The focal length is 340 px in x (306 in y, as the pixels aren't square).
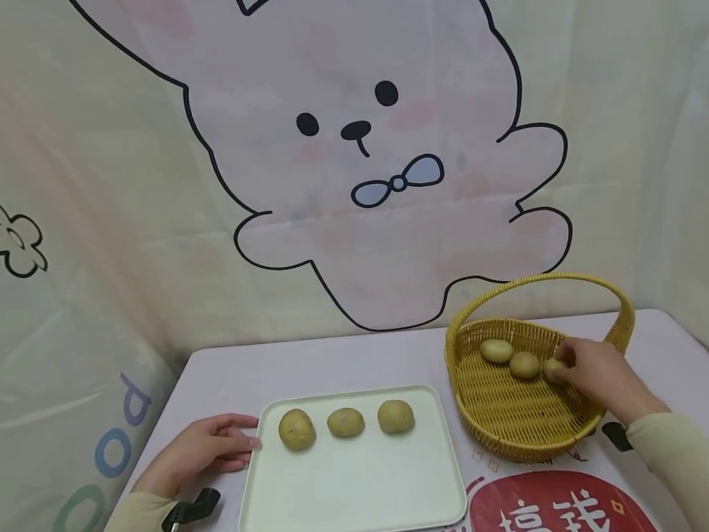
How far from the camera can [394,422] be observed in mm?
526

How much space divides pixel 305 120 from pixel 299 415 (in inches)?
19.85

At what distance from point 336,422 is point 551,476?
0.317 metres

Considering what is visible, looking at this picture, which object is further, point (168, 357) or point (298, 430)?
point (168, 357)

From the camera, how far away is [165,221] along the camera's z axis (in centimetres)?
60.9

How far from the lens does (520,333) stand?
0.616m

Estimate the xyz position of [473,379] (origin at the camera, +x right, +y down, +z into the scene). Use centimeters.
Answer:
(21.2, 22.4, 59.7)

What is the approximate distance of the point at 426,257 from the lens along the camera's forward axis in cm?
63.4

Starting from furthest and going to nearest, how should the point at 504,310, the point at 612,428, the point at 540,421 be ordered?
the point at 504,310, the point at 540,421, the point at 612,428

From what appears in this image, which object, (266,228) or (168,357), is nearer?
(266,228)

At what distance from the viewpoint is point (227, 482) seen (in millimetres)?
516

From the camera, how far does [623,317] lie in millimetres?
441

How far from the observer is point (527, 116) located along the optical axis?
20.67 inches

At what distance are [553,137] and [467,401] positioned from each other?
50.1 centimetres

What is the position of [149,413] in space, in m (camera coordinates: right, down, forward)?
(-0.372, 0.296, 0.648)

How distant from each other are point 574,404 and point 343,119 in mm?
623

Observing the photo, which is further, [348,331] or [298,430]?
[348,331]

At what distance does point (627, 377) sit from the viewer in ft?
1.399

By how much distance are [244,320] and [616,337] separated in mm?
656

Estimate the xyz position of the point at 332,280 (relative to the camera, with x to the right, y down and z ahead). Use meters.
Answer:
(-0.043, 0.033, 0.677)

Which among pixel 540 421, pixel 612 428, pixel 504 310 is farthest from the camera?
pixel 504 310

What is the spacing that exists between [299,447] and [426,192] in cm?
48.8

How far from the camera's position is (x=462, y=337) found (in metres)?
0.624
